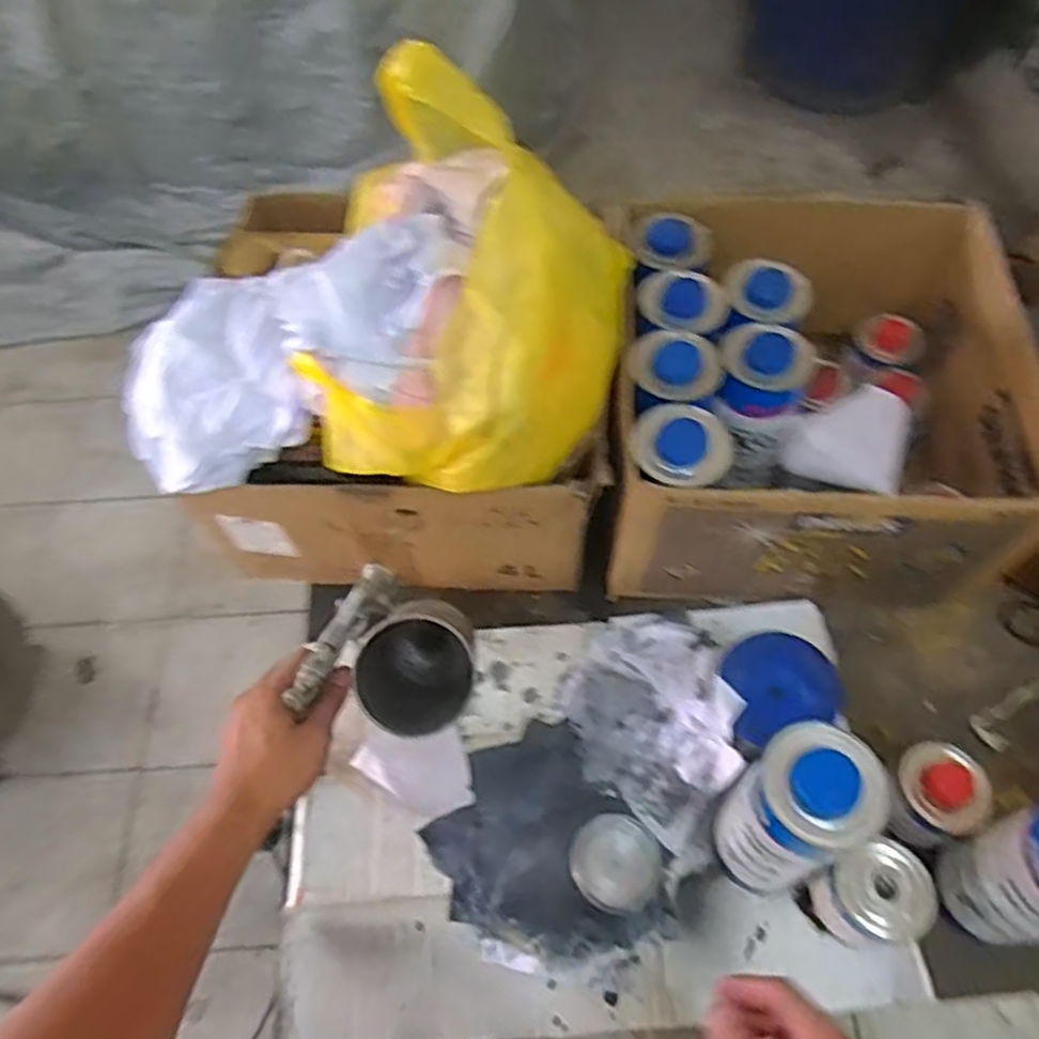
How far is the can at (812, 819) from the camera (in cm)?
57.6
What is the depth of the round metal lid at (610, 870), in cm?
63.4
